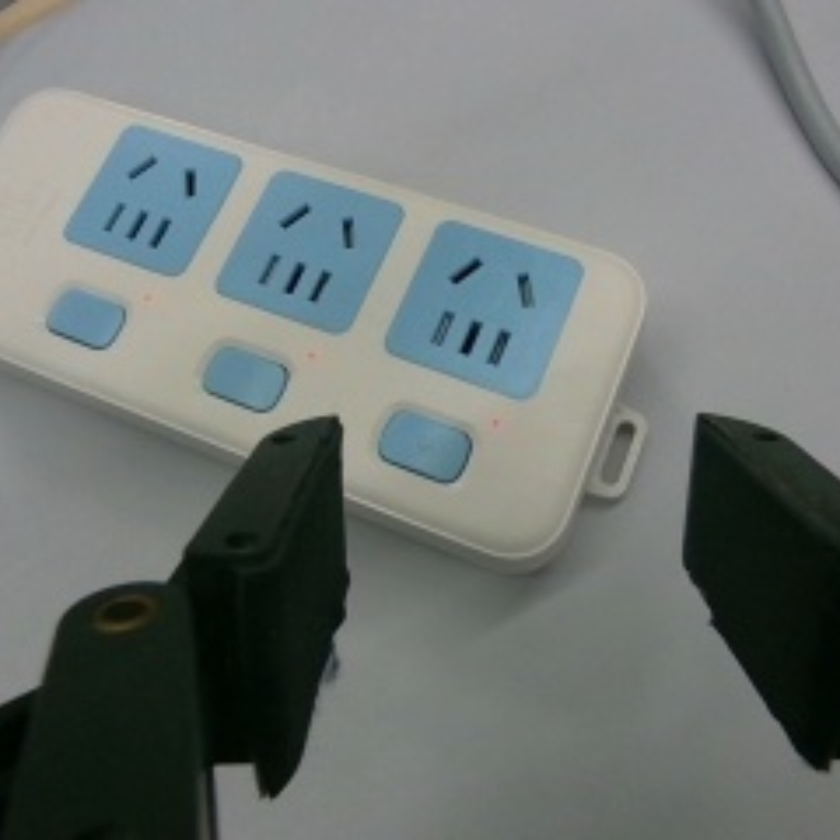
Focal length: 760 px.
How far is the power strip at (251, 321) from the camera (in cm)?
17.7
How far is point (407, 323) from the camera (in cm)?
16.3
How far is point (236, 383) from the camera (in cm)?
16.3
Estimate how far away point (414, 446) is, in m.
0.154
